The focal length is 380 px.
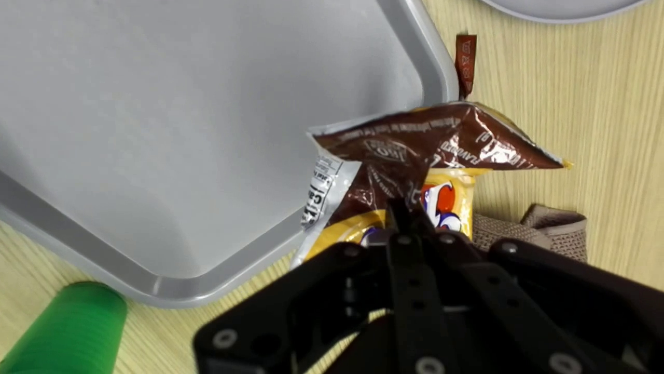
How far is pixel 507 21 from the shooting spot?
10.27 inches

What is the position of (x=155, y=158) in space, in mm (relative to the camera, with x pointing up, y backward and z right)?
(17, -267, -127)

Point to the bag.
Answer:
(383, 179)

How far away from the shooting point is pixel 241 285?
1.122ft

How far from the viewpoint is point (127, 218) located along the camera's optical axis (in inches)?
11.30

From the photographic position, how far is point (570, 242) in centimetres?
34.0

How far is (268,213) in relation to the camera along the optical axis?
0.304 meters

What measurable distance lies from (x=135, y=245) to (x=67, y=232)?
4.6cm

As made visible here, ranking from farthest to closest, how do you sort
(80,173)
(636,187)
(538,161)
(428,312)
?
(636,187) → (80,173) → (538,161) → (428,312)

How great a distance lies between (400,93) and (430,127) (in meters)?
0.128

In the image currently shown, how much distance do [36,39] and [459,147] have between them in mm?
244

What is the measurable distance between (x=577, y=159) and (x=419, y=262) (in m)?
0.294

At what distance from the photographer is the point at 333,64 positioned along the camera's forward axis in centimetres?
25.4

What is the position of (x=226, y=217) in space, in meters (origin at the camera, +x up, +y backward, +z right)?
(-0.028, -0.300, -0.087)

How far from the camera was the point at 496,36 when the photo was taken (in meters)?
0.265

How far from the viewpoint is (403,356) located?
2.78 inches

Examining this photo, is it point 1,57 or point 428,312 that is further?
point 1,57

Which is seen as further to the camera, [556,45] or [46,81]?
[556,45]
